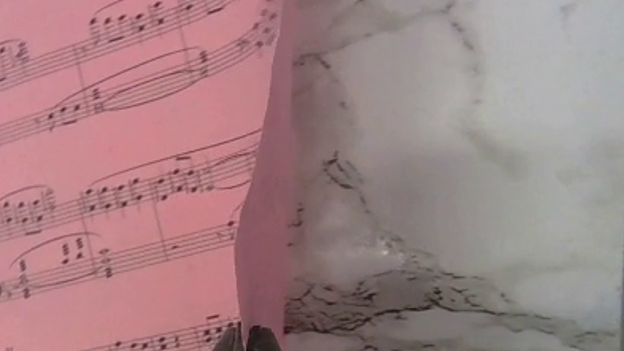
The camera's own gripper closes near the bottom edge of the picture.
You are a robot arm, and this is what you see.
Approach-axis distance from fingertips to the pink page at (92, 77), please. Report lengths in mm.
about 110 millimetres

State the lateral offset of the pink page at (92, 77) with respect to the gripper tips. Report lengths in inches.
left: 2.3 inches

